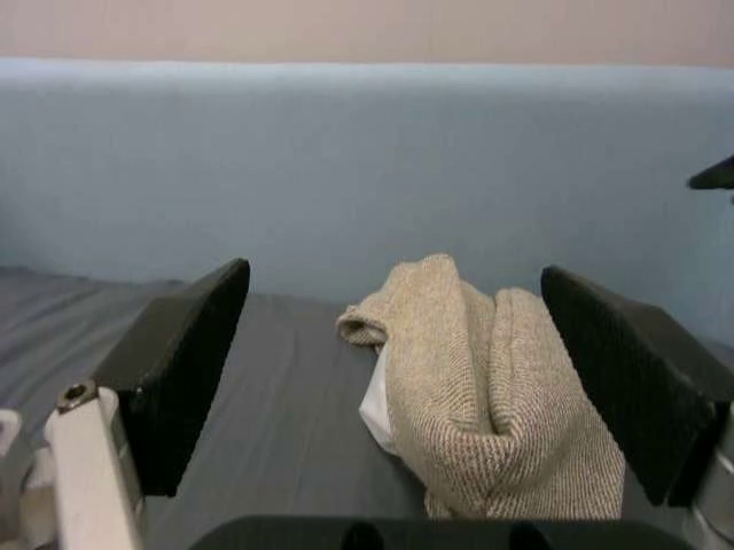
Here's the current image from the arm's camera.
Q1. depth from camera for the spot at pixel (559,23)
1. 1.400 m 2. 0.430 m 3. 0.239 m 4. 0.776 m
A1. 4. 0.776 m

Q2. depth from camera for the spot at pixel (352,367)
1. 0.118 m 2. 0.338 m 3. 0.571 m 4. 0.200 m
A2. 3. 0.571 m

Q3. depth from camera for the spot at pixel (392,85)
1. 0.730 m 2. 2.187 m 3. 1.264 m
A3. 1. 0.730 m

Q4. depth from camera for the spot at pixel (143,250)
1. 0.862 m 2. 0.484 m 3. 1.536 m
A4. 1. 0.862 m

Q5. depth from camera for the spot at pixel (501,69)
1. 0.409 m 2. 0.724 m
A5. 2. 0.724 m

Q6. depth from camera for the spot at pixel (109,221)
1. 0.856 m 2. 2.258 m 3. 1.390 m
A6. 1. 0.856 m

